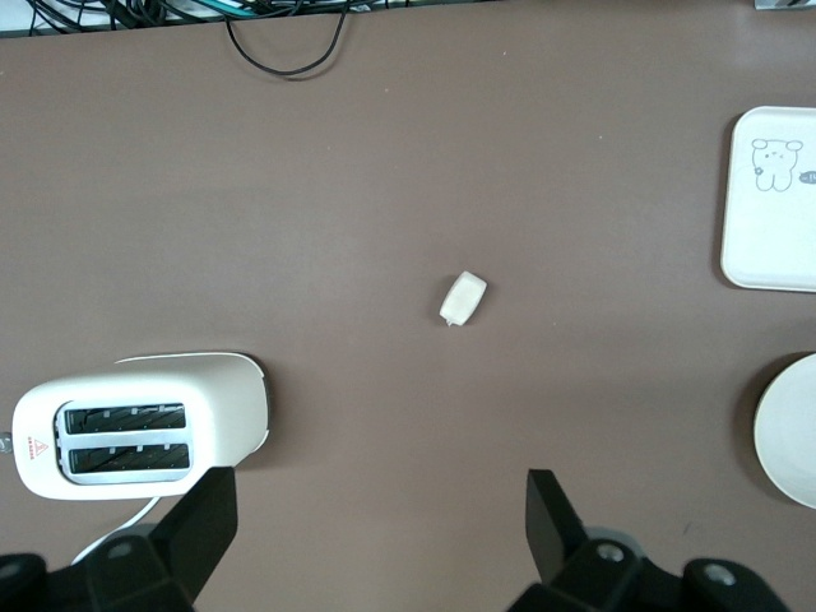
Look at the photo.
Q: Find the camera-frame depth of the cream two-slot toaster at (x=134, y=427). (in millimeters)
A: approx. 533 millimeters
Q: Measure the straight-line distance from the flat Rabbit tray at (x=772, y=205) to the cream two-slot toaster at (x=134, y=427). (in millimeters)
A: approx. 797 millimeters
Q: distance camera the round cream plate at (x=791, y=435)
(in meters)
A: approx. 0.618 meters
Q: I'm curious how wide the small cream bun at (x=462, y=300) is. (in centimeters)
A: approx. 3.9 centimeters
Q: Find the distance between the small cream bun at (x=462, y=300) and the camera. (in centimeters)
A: approx. 59.7 centimeters
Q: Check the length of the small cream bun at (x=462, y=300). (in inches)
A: approx. 2.7 inches
